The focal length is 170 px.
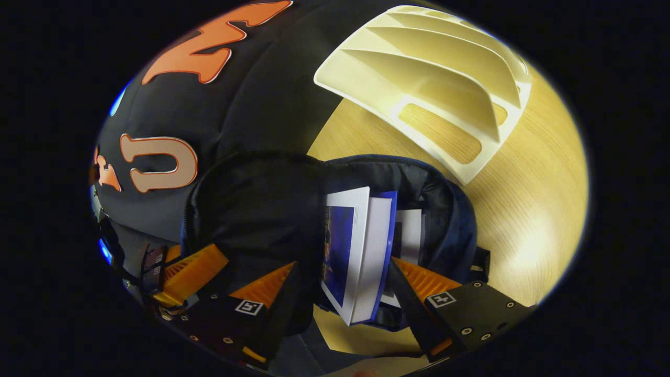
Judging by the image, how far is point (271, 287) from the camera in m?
0.092

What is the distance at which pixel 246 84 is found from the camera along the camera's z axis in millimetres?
282

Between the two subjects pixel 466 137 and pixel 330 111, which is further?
pixel 330 111

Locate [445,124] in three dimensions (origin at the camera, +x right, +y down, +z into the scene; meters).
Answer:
(0.175, -0.123, 0.203)

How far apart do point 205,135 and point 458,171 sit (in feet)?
1.836

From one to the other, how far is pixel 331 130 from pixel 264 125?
0.626ft

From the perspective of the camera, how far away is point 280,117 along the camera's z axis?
15.50 inches

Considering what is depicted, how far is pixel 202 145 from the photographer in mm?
343

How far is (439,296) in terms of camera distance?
62mm

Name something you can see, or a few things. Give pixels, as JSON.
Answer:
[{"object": "blue-and-white book", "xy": [350, 256]}, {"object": "cream slotted bookshelf", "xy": [445, 89]}]

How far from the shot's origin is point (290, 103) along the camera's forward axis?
1.265ft

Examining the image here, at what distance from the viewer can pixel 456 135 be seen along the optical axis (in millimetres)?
189

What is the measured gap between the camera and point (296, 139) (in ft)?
1.535

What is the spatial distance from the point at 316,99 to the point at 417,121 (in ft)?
1.016

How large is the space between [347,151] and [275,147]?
21.5cm

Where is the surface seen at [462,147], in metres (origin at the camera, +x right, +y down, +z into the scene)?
(0.184, -0.075, 0.183)

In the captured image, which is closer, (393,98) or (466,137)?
(466,137)

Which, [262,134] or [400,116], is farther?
[262,134]
